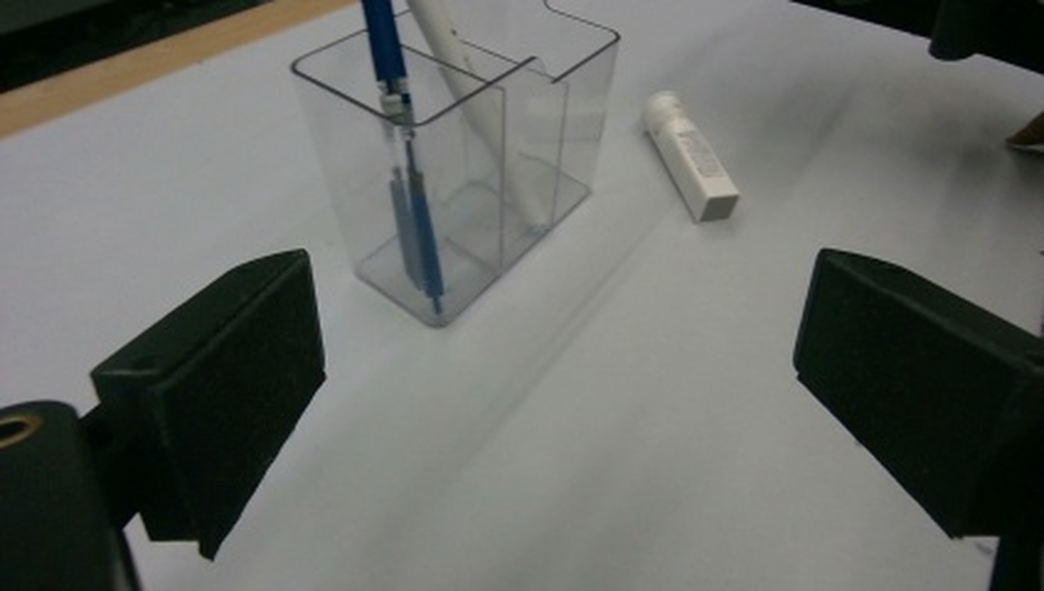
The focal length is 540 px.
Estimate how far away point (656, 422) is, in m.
0.213
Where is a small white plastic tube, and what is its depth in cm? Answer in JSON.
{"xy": [700, 178], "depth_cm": 27.8}
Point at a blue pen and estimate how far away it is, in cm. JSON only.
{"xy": [419, 245], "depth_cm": 20.2}
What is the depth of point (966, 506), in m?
0.065
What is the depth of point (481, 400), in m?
0.217
